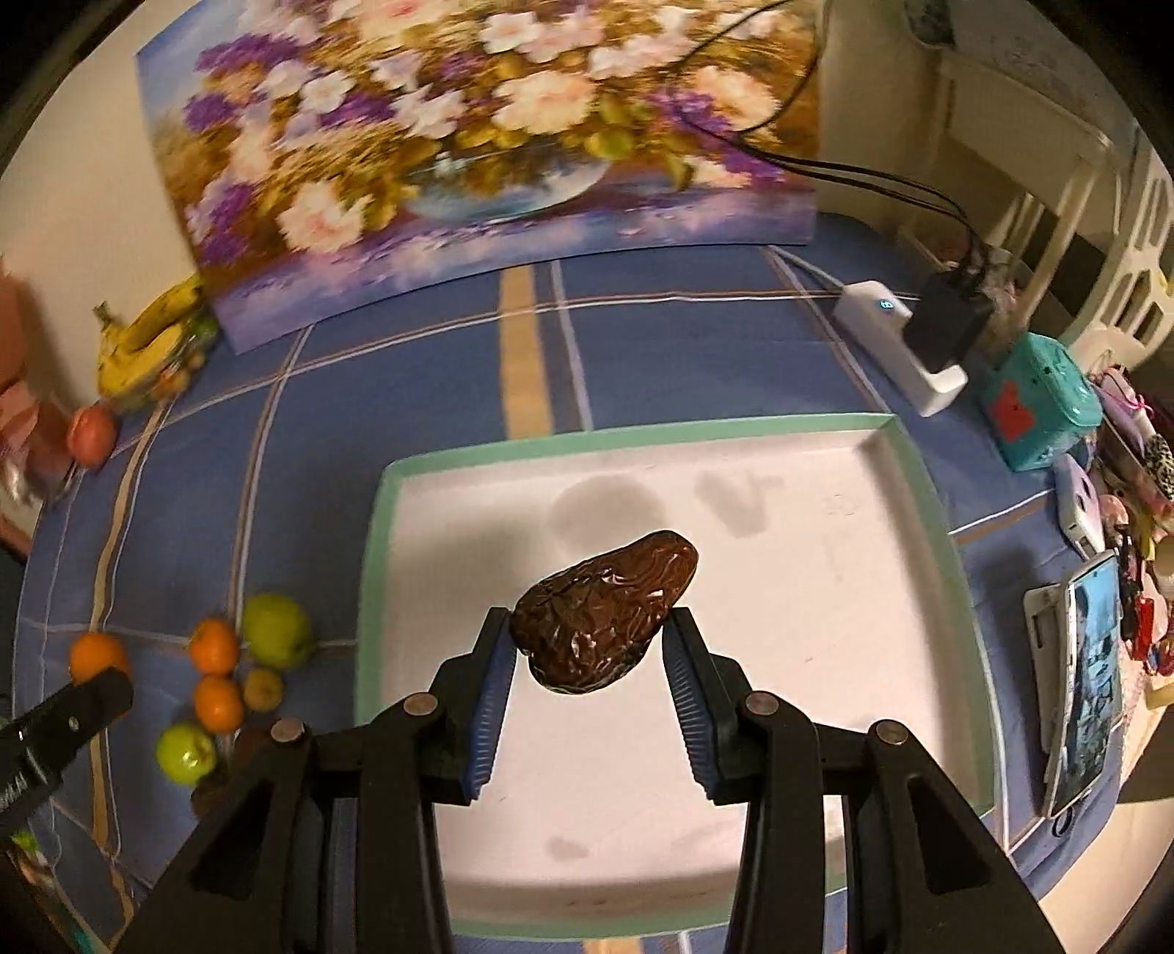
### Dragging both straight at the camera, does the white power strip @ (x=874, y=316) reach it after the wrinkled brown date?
yes

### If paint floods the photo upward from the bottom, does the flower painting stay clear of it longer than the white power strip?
yes

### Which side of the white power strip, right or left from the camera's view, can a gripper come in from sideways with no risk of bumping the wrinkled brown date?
right

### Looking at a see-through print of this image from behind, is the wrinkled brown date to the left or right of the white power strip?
right

